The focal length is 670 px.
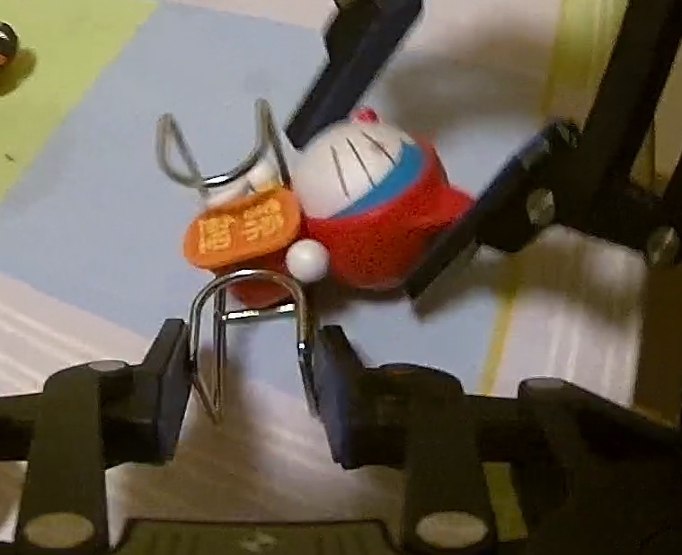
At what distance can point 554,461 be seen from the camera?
80mm

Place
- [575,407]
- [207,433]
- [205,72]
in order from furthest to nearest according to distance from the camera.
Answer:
[205,72]
[207,433]
[575,407]

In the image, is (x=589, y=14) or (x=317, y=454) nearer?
(x=317, y=454)

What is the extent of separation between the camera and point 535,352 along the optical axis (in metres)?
0.184

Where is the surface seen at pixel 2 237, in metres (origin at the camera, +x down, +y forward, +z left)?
(-0.011, 0.209, 0.115)

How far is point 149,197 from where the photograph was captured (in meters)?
0.217

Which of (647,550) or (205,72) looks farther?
(205,72)

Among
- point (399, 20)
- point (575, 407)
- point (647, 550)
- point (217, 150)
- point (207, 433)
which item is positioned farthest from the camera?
point (217, 150)

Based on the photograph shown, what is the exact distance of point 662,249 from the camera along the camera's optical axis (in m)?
0.120

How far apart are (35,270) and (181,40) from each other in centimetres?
11.9

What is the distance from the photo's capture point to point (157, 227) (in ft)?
0.690

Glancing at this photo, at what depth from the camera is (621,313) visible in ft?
0.621

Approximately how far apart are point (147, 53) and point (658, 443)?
9.49 inches

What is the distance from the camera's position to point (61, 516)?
0.065m

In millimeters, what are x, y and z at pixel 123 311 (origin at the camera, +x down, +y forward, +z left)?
(11, 193, 64)

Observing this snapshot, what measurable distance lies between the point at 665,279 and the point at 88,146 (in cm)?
20.8

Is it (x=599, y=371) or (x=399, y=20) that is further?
(x=599, y=371)

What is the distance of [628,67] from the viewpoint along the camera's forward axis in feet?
0.375

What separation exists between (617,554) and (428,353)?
5.03 inches

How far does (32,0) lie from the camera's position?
0.284 metres

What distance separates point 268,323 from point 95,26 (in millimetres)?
171

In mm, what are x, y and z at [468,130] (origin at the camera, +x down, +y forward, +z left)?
(-50, 230, -46)

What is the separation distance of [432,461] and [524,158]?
74 millimetres
